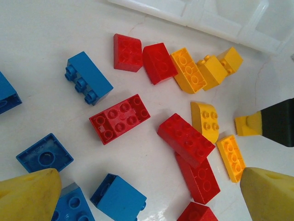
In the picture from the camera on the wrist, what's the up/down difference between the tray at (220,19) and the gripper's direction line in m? 0.079 m up
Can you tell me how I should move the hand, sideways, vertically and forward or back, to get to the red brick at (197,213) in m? 0.057 m to the right, 0.126 m down, 0.067 m forward
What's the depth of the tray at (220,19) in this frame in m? Roughly 0.281 m
